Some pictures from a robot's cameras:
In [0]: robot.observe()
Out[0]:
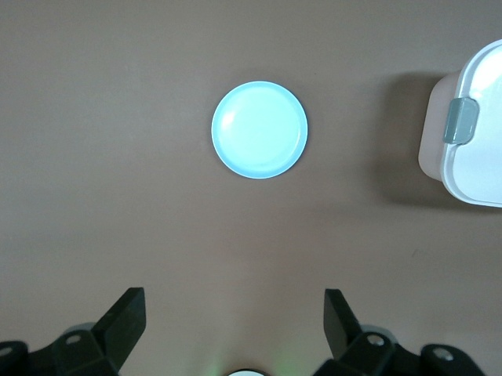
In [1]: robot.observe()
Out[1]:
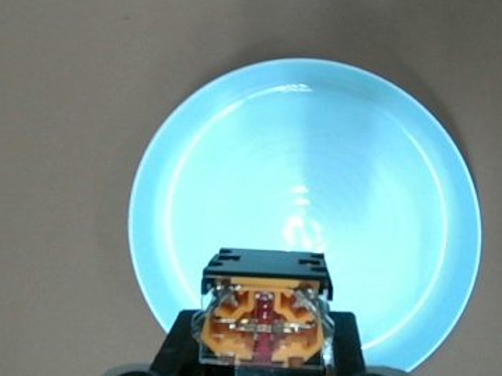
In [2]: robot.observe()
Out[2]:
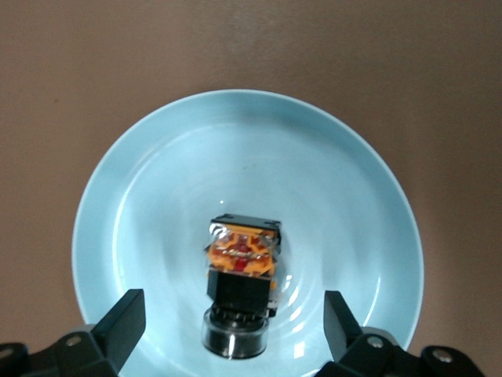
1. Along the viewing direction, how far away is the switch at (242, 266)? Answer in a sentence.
That's 14.7 centimeters.
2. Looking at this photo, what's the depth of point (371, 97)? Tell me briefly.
16.1 centimeters from the camera.
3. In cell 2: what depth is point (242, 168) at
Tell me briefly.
Looks like 16.7 centimeters.
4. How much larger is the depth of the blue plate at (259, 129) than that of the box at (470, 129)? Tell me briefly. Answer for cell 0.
Estimated 16.1 centimeters.
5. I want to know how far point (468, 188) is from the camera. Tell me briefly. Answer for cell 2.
Looks like 15.6 centimeters.
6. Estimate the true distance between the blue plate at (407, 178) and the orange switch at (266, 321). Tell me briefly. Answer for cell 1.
Around 16.2 centimeters.
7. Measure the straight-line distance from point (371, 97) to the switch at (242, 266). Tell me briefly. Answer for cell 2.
~11.1 centimeters
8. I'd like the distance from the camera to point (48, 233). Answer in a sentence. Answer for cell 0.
The depth is 66.7 centimeters.
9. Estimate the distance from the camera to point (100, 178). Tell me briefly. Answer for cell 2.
Estimated at 16.7 centimeters.
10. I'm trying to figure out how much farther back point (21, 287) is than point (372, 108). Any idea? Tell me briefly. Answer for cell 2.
Looks like 4.1 centimeters.
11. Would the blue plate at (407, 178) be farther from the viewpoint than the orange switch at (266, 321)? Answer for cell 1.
yes
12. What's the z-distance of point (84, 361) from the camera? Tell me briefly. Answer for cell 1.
34.4 centimeters, roughly.
